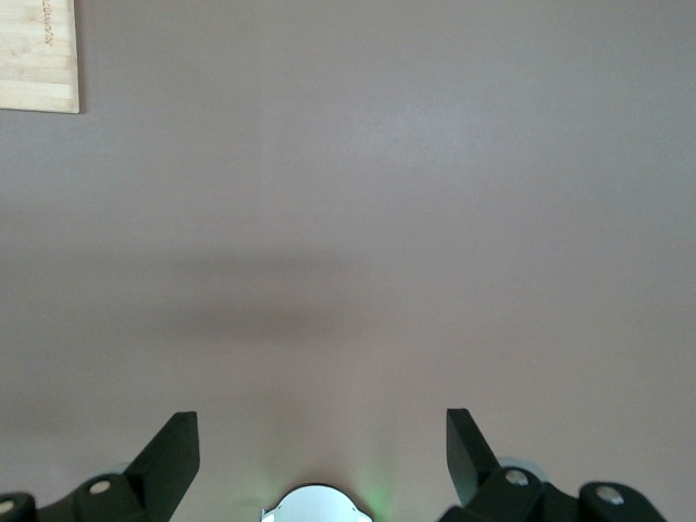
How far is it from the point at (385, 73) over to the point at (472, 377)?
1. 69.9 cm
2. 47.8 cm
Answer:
2.
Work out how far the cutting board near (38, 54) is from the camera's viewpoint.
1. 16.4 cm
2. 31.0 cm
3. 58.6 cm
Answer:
3.
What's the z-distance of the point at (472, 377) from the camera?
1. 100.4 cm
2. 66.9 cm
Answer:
2.
